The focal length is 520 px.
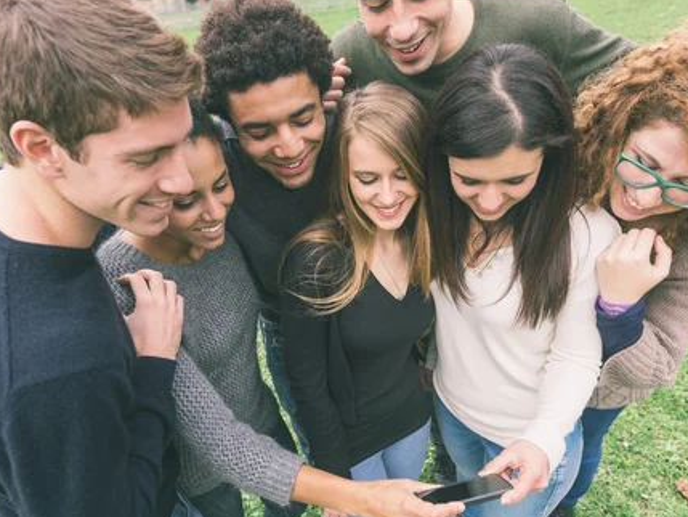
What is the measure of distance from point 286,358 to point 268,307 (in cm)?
37

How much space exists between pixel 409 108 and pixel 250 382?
53.2 inches

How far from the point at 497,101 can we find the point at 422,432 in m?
1.66

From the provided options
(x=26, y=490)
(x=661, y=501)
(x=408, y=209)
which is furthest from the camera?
(x=661, y=501)

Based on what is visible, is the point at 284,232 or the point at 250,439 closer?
the point at 250,439

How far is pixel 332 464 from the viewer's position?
89.7 inches

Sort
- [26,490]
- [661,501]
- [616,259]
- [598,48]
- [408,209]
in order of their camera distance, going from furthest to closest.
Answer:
[661,501]
[598,48]
[408,209]
[616,259]
[26,490]

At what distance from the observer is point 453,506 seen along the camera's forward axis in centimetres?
174

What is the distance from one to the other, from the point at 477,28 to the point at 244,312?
6.03 feet

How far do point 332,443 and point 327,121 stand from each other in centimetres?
146

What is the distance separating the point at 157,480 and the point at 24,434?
1.66 ft

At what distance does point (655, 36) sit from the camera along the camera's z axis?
1217cm

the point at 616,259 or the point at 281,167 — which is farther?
the point at 281,167

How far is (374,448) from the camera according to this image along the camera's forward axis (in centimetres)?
242

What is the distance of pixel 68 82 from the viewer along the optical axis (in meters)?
1.24

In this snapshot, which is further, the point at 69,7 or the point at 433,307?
the point at 433,307

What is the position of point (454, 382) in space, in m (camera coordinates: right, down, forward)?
(0.50, 0.56, 2.30)

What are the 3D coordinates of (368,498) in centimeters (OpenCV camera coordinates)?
(9, 86, 186)

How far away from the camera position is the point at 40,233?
135 centimetres

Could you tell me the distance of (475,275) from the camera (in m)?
2.03

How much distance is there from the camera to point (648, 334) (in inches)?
77.1

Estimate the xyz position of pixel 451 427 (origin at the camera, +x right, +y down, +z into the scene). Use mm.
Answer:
(525, 823, 2498)

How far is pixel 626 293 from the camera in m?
1.78
